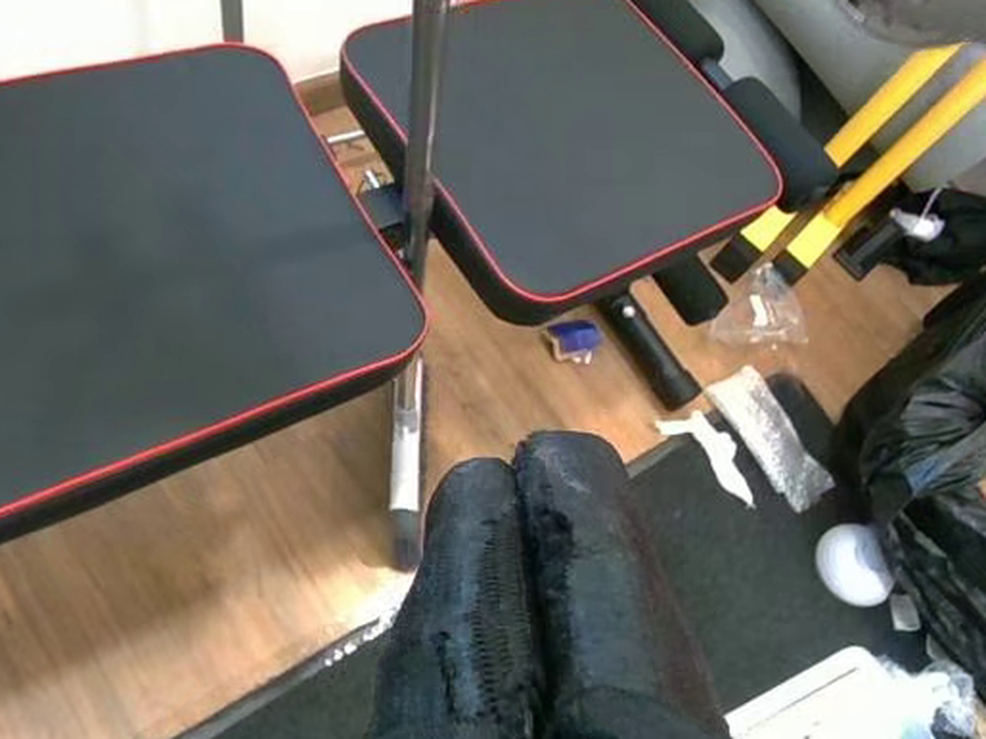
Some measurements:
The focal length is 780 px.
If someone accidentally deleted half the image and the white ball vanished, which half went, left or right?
Right.

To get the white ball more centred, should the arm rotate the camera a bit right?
Yes.

